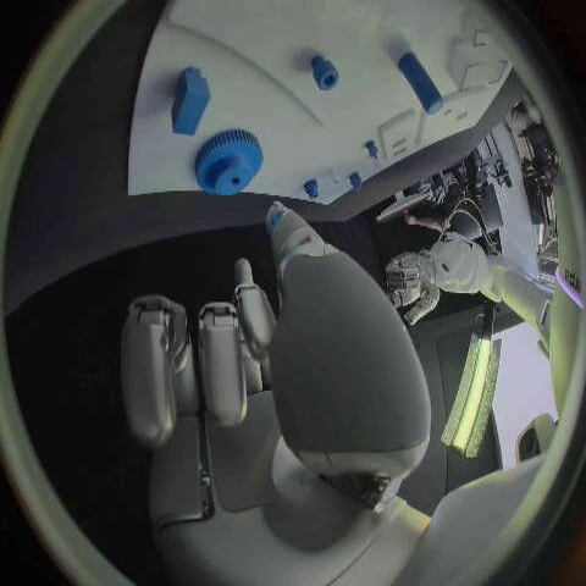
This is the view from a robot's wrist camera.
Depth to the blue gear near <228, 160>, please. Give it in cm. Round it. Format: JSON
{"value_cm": 11}

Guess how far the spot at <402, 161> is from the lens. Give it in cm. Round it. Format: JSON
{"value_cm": 27}

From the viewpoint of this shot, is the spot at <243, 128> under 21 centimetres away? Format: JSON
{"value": true}

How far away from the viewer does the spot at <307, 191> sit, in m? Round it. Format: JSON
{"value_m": 0.24}

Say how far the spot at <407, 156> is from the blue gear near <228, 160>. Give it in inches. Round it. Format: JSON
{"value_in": 14}

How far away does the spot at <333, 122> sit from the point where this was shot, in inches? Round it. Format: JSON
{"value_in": 5}

